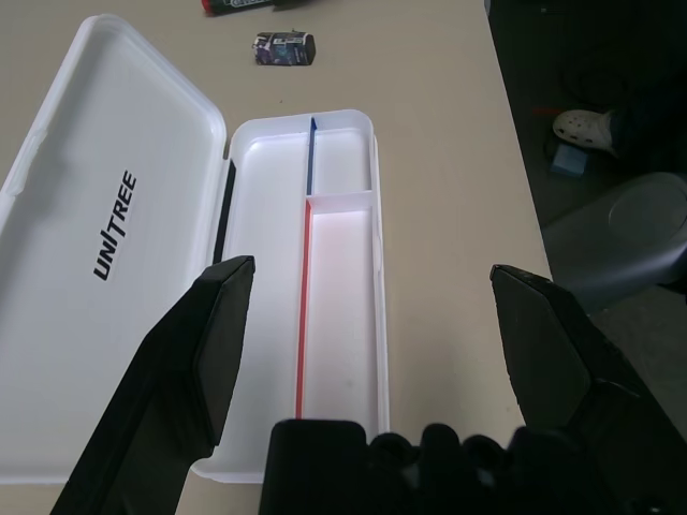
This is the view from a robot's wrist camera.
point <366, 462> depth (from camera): 58 mm
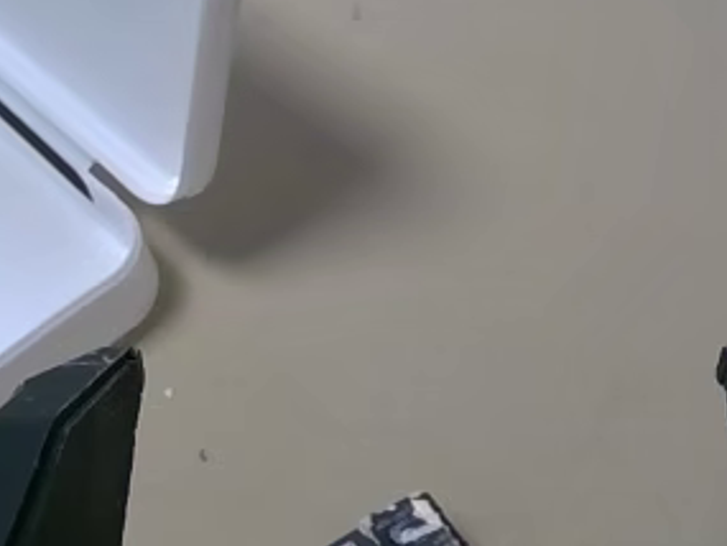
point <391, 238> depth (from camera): 232 mm
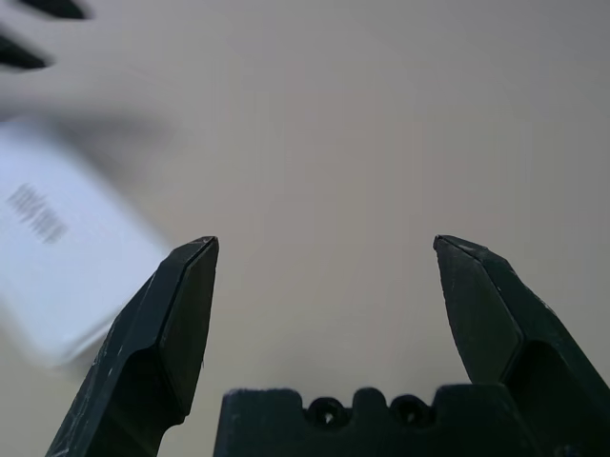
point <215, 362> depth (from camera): 221 mm
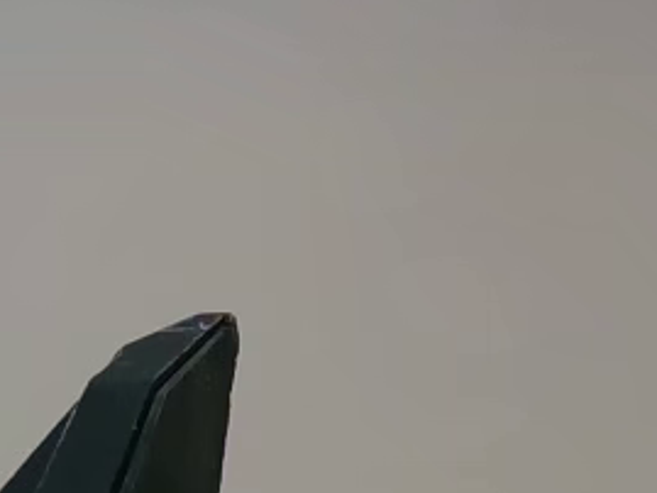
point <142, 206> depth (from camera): 354 mm
